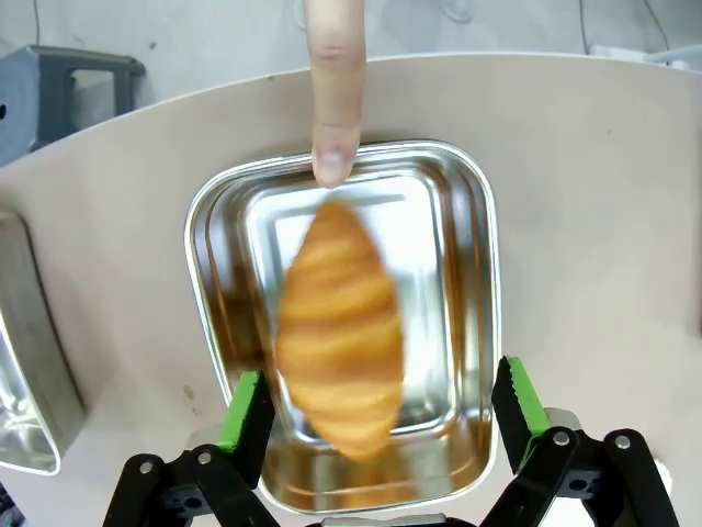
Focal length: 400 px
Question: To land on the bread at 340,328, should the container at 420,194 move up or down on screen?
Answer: down

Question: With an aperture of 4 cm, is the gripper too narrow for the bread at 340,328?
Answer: Yes

